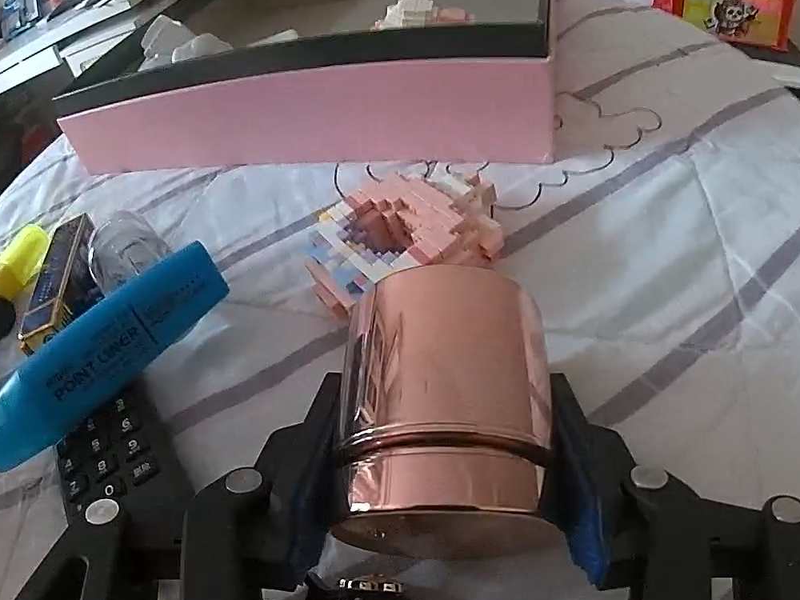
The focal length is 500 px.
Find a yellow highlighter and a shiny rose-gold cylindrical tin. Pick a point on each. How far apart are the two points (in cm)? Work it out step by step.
Yellow highlighter: at (18, 266), depth ~ 17.6 cm
Shiny rose-gold cylindrical tin: at (444, 450), depth ~ 8.0 cm
Offset across the image ~ 21.0 cm
Depth offset = 17.6 - 8.0 = 9.6 cm
Distance = sqrt(offset across the image**2 + depth offset**2) = sqrt(21.0**2 + 9.6**2) = 23.1 cm
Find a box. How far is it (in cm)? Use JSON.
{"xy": [742, 13], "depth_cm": 86.6}
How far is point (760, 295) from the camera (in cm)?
13.2
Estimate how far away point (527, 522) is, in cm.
7.7
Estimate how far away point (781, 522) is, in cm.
5.8
